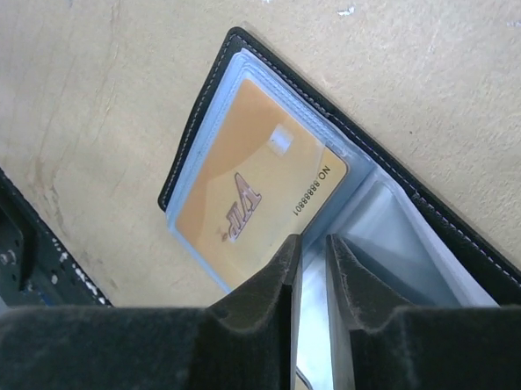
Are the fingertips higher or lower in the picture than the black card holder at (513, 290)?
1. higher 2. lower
1
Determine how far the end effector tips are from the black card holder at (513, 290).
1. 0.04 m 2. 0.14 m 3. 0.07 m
3
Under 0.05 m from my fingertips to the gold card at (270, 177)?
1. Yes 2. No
1
